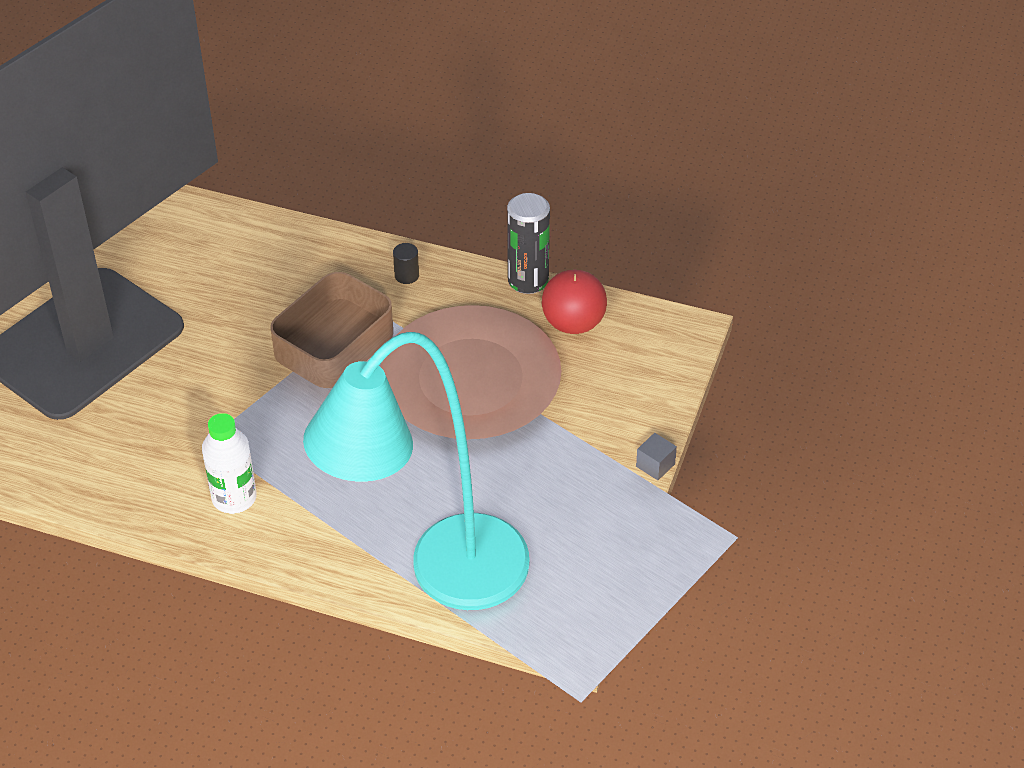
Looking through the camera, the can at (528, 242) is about 7.8 feet away.
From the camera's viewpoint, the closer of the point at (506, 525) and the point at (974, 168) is the point at (506, 525).
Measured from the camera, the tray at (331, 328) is 7.9 feet away.
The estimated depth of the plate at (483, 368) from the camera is 7.8 feet.
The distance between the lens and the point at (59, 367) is 7.7 feet.
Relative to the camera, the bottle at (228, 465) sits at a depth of 7.1 feet.
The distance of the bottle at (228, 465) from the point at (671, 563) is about 1.7 feet.
